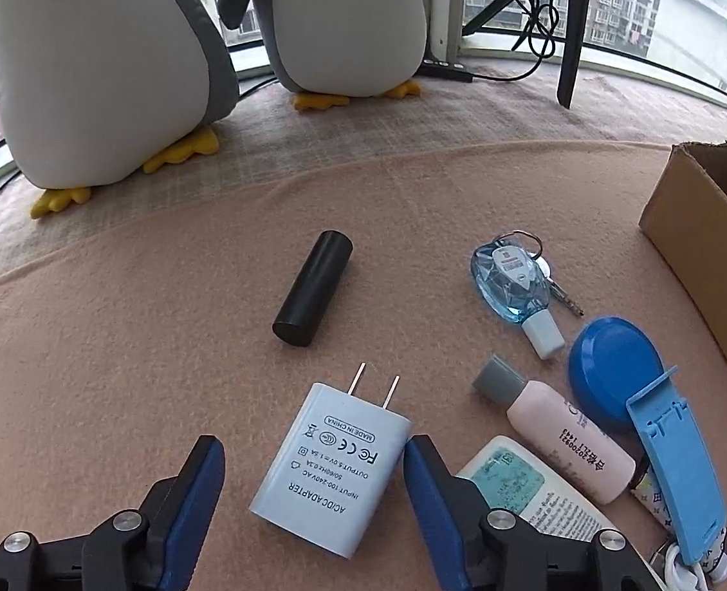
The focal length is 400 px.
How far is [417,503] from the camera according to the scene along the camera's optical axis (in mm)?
97

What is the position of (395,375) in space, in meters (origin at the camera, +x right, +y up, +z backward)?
(0.012, -0.029, -0.146)

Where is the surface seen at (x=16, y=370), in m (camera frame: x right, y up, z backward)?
(-0.175, -0.033, -0.141)

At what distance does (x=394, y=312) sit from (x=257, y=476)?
0.084 m

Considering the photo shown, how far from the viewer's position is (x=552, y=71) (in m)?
0.363

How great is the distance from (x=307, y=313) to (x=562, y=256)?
0.133 meters

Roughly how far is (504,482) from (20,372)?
219 millimetres

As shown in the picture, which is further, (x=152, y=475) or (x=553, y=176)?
(x=553, y=176)

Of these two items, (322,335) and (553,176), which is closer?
(322,335)

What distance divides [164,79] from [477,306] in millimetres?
221

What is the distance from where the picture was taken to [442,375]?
146 mm

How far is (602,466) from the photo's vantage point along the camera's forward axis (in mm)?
107

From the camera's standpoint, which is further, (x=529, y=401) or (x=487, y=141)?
(x=487, y=141)

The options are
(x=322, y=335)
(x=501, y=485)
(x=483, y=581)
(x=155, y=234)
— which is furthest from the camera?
(x=155, y=234)

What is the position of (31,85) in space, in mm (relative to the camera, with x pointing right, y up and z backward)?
(-193, 139, -152)

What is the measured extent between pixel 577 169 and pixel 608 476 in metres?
0.206

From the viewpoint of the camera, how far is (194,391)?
14.0cm

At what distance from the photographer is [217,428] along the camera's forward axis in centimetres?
13.2

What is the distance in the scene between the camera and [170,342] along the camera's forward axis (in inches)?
6.01

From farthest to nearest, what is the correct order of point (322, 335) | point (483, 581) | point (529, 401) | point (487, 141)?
1. point (487, 141)
2. point (322, 335)
3. point (529, 401)
4. point (483, 581)

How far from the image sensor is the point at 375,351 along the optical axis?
152 mm

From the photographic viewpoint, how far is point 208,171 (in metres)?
0.228

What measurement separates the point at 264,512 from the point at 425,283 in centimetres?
11.4
